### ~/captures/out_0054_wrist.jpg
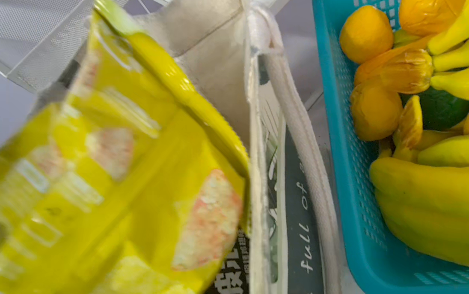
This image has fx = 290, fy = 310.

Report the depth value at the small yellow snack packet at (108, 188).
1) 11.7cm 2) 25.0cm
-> 1
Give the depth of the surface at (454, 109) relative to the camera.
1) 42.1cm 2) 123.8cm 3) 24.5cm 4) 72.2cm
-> 3
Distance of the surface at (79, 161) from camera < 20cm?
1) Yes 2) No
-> 1
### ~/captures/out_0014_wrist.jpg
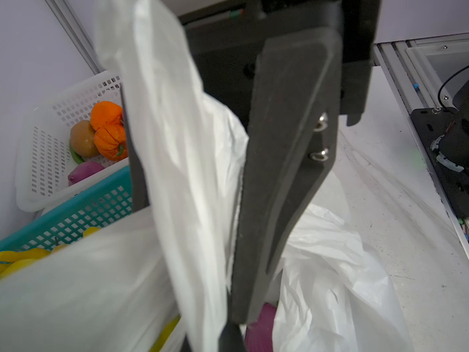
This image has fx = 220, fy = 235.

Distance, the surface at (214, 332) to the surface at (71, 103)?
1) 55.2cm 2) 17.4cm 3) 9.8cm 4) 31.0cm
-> 1
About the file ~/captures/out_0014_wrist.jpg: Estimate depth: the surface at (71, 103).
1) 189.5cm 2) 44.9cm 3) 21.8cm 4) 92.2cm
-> 2
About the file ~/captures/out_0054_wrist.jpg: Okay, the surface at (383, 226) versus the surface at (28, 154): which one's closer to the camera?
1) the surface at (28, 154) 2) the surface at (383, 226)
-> 1
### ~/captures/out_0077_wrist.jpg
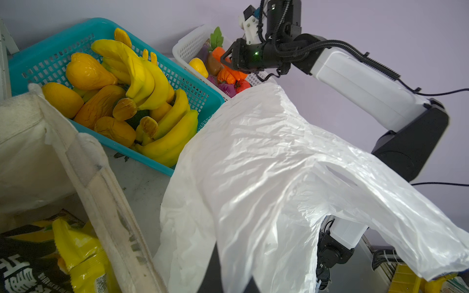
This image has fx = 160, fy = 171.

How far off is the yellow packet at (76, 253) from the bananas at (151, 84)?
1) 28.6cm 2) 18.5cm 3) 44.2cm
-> 1
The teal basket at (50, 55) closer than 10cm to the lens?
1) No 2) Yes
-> 1
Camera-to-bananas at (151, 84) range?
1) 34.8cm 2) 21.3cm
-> 1
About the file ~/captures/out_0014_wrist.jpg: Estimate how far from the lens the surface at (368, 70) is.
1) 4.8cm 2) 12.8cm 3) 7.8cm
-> 3
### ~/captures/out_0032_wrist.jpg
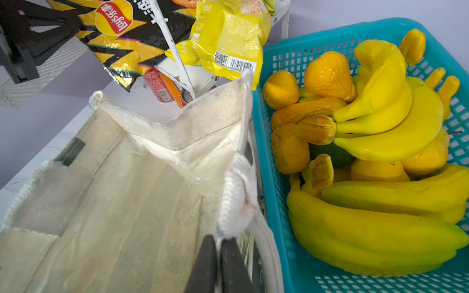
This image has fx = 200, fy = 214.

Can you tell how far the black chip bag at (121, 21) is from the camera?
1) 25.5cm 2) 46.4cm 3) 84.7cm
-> 1
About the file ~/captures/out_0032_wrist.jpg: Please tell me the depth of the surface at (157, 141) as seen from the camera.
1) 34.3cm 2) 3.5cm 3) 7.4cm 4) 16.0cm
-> 4
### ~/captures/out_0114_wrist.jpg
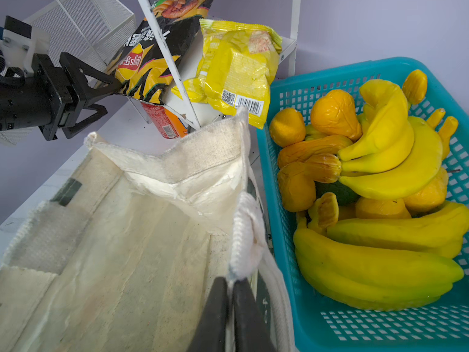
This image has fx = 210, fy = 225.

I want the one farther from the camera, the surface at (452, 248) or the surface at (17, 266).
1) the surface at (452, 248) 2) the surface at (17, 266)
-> 1
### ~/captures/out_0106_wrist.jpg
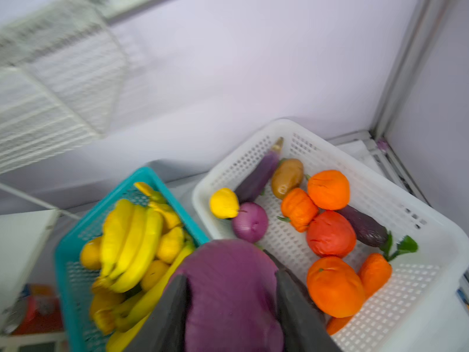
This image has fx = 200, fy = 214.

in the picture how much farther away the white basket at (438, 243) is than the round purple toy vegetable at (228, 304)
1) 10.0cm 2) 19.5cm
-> 2
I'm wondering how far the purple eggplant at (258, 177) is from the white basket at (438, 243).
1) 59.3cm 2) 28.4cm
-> 2
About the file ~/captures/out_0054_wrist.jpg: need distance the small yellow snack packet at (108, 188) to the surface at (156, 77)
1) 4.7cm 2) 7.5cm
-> 1
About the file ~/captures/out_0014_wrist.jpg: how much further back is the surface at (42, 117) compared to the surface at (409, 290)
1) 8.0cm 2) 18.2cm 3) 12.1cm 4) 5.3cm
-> 3
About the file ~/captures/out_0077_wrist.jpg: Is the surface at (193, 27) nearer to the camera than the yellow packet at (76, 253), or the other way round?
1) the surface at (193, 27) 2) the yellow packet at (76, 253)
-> 2
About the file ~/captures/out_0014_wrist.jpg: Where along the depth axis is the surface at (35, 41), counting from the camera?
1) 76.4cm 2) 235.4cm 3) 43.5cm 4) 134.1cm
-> 3
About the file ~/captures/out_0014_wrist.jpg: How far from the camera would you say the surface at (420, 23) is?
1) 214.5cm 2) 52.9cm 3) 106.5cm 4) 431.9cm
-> 2
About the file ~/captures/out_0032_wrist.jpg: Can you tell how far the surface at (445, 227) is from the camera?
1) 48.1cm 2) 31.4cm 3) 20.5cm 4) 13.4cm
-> 3
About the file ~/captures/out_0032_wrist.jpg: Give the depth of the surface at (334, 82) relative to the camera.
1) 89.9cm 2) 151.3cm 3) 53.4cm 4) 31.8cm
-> 4
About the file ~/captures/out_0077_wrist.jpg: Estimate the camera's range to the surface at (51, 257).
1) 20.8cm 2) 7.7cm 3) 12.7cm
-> 1
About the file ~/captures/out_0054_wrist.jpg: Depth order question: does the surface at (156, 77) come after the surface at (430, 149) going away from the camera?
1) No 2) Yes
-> 1
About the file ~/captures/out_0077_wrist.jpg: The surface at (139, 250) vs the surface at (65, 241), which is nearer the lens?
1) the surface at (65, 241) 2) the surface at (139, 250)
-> 2
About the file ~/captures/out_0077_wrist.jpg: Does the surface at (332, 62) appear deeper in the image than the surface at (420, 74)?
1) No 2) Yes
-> 1
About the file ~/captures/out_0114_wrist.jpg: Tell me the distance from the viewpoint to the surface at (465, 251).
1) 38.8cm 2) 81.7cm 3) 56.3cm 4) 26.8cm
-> 4
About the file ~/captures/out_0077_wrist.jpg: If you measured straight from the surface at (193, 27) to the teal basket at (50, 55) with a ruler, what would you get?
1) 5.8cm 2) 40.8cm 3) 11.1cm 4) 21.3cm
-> 2
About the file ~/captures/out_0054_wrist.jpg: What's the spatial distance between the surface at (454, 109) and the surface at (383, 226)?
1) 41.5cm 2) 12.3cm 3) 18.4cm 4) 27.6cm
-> 2
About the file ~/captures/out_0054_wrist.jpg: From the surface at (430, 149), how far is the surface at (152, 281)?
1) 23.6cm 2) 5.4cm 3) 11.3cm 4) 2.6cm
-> 1
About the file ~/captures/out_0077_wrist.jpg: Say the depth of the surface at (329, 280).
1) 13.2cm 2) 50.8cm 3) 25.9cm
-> 2
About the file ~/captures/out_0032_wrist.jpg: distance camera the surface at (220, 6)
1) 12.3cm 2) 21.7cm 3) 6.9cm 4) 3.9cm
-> 2
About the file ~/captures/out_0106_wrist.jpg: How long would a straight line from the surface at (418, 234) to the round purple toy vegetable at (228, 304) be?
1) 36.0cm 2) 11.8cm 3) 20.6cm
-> 1
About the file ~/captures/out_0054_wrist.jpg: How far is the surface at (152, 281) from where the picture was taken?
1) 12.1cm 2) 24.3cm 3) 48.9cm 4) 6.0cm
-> 1
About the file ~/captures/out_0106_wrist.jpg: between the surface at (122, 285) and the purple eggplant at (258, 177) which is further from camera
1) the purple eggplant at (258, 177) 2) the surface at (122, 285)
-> 1
